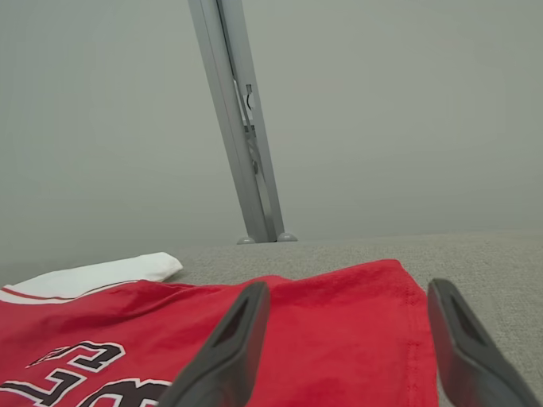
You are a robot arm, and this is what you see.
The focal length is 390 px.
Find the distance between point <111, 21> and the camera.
The depth is 0.695 m.
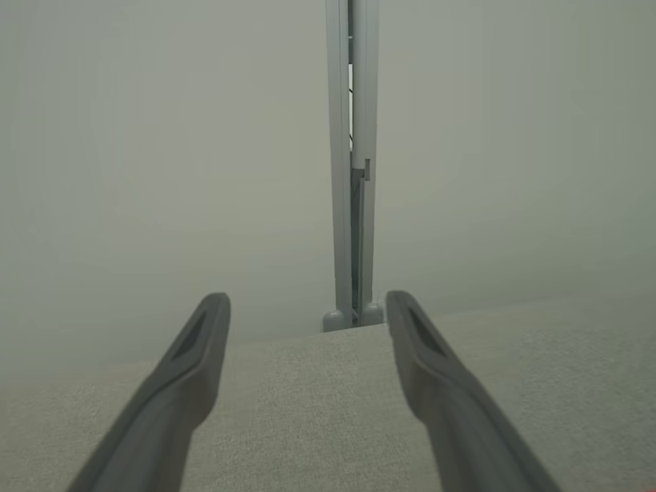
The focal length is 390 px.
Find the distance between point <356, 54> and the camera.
The depth is 0.602 m.
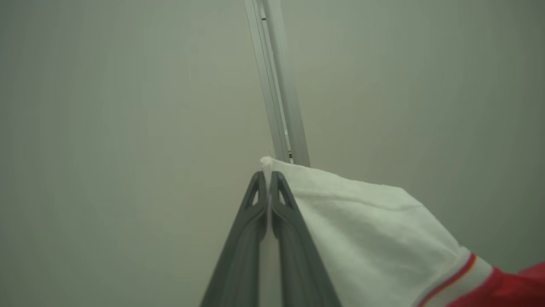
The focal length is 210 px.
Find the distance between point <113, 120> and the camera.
The depth is 0.376 m.
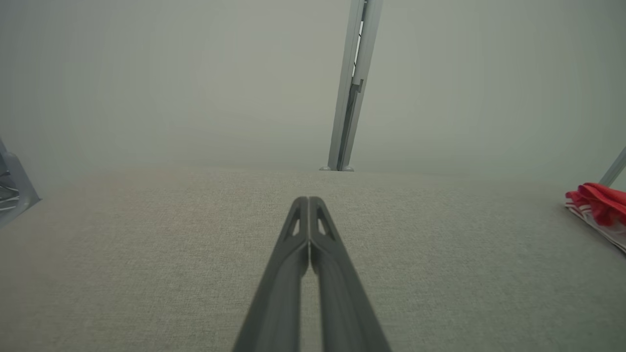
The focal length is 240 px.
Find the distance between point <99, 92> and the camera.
The depth is 0.629 m.
